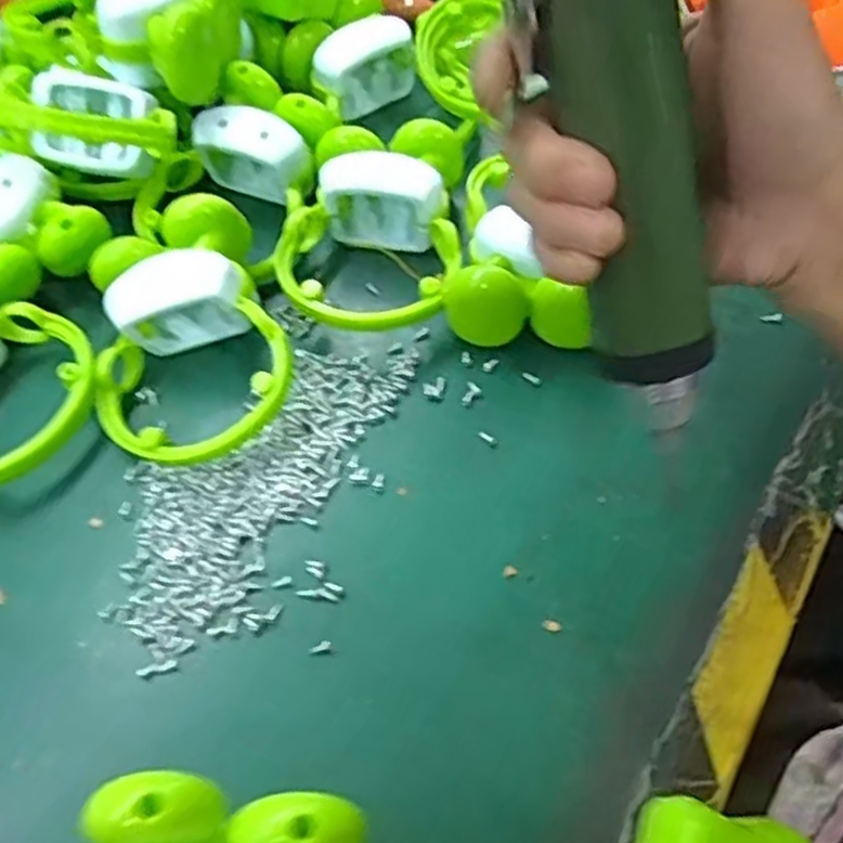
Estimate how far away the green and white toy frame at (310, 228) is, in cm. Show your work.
Edges: (281, 230), (459, 267)
Actual size ≈ 10.0 cm
Apparent size = sqrt((459 - 281)^2 + (267 - 230)^2) = 182 px
Focal length ≈ 820 px
Distance = focal length * actual size / apparent size = 820 * 10.0 / 182 = 45.1 cm
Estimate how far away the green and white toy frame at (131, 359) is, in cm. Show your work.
Edges: (104, 434), (282, 328)
Actual size ≈ 10.2 cm
Apparent size = sqrt((282 - 104)^2 + (434 - 328)^2) = 207 px
Distance = focal length * actual size / apparent size = 820 * 10.2 / 207 = 40.4 cm
